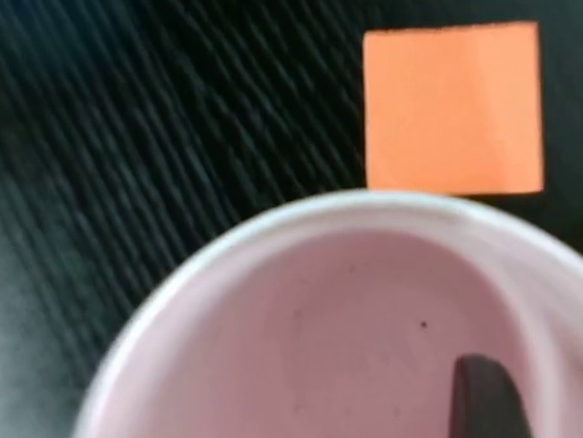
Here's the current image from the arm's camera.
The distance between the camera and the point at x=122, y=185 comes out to 9 inches.
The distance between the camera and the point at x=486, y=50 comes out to 8 inches.
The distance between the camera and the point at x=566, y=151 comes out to 9 inches.
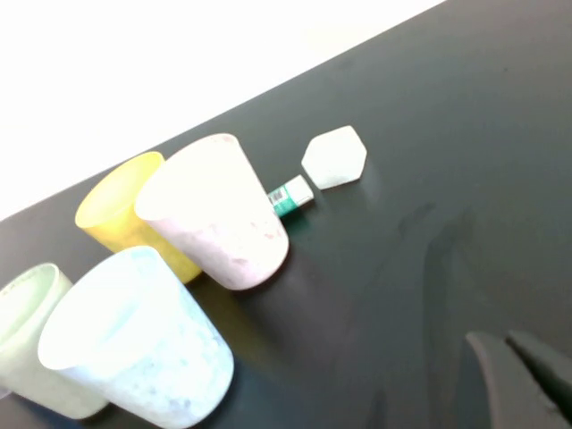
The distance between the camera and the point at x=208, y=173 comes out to 16 inches.
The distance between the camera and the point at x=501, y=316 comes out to 10 inches.
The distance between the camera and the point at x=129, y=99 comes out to 27 inches.
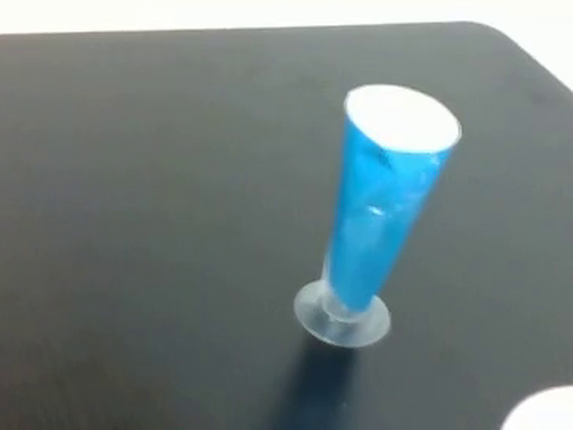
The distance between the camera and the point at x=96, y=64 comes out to 27 inches.
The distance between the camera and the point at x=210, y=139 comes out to 26 inches.
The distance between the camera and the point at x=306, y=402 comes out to 19 inches.
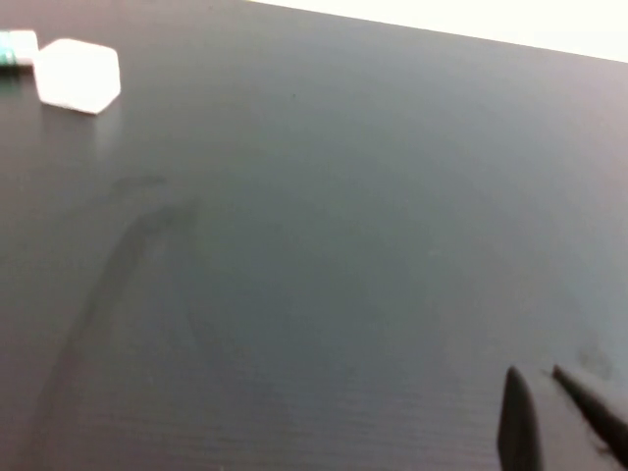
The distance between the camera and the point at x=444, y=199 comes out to 14 inches.
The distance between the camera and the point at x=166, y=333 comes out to 10 inches.
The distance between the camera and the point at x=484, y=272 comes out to 12 inches.
